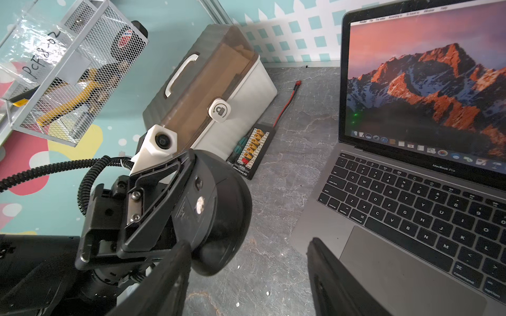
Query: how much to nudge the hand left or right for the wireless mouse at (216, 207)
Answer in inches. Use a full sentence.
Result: Laterally, the wireless mouse at (216, 207) lies away from the gripper tips by 0.7 inches to the left.
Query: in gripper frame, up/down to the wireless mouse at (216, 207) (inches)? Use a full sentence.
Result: In the eye-in-hand camera, the up/down gap between the gripper's aim and the wireless mouse at (216, 207) is 0.8 inches up.
